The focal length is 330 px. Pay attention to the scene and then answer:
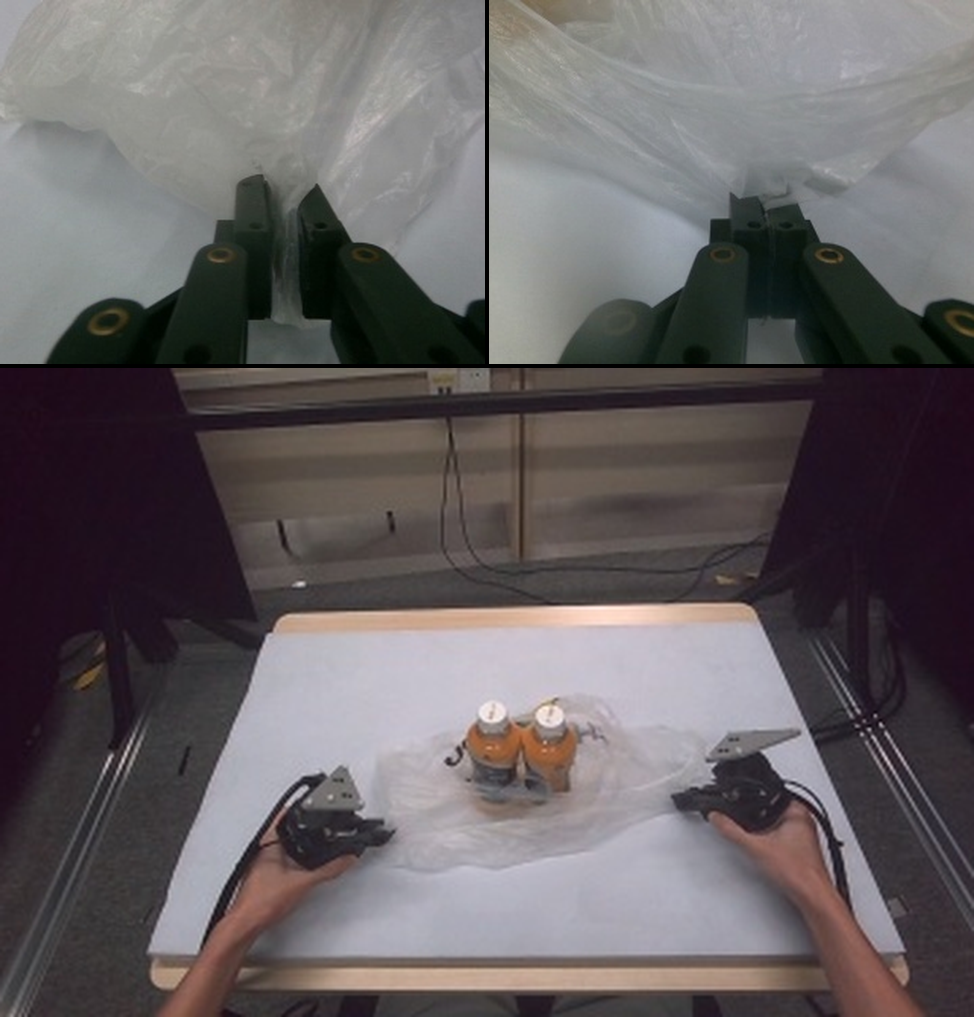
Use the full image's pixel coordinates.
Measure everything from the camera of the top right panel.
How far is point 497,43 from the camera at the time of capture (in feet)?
0.531

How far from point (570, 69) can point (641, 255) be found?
9.8cm

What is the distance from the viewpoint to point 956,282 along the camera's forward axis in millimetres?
122

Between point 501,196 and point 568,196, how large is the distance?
0.031 m

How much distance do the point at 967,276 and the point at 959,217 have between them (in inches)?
0.91

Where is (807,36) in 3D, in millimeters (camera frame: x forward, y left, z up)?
(167, -39, 74)

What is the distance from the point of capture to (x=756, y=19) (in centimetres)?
16.6

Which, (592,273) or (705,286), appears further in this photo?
(592,273)

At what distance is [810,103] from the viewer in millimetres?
144

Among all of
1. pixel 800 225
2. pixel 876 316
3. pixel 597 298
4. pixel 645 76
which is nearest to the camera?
pixel 876 316

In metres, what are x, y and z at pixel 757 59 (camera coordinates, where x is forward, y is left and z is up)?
(0.163, -0.013, 0.060)

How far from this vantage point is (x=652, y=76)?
0.156 m

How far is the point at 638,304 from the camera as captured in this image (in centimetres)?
6.0

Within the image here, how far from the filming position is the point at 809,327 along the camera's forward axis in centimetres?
7.2

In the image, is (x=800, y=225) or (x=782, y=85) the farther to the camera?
(x=782, y=85)

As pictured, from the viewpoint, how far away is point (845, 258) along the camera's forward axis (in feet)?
0.237

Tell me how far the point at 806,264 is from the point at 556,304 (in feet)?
0.329
